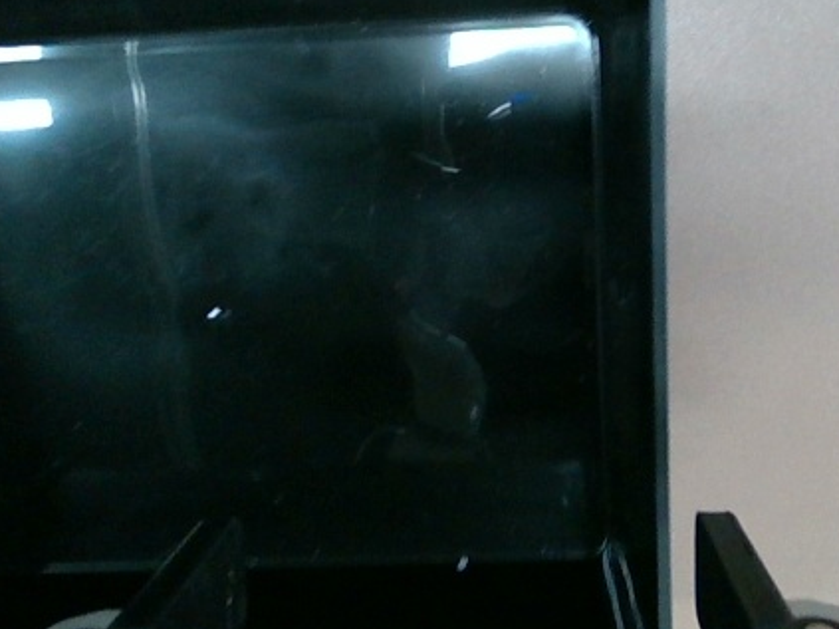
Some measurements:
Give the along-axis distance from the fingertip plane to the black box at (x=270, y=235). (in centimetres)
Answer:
14.6 cm.
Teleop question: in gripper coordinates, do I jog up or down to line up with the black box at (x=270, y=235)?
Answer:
Up.
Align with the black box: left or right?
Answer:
Left.
